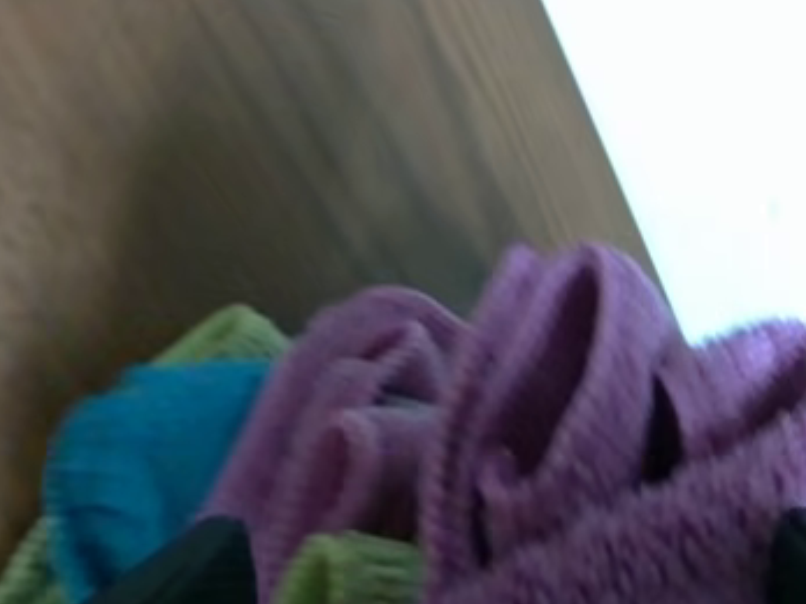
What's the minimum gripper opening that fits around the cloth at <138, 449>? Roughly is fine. About 1 in across.
